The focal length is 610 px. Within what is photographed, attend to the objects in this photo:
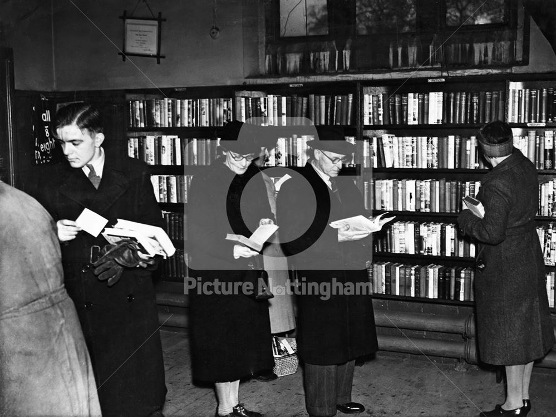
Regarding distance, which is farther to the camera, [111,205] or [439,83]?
[439,83]

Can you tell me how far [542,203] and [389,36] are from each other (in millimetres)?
1758

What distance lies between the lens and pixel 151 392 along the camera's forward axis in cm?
292

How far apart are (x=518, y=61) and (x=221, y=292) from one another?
2.87 metres

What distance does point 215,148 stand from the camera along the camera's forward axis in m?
5.39

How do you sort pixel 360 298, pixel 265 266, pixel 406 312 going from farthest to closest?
pixel 406 312
pixel 265 266
pixel 360 298

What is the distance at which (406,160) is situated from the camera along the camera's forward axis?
4839 mm

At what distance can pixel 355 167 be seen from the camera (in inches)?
195

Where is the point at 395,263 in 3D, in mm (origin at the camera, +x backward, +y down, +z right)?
(-5062, 451, 971)

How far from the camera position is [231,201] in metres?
3.31

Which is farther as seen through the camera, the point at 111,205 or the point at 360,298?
the point at 360,298

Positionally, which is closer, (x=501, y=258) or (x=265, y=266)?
(x=501, y=258)

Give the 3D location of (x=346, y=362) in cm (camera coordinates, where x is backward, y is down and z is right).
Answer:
(-355, 89, 40)

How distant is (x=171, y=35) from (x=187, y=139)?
98 cm

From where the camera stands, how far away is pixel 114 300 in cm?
284

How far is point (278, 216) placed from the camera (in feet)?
11.4

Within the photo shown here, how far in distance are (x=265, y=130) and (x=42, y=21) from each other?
3192 millimetres

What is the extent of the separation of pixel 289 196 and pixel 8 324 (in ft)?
6.89

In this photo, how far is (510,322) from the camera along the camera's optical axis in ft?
11.6

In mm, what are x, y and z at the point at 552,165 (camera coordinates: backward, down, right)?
(-4401, -308, 1976)

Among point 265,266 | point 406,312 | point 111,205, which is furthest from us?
point 406,312

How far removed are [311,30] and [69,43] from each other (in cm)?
244

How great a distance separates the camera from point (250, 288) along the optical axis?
3.24 m
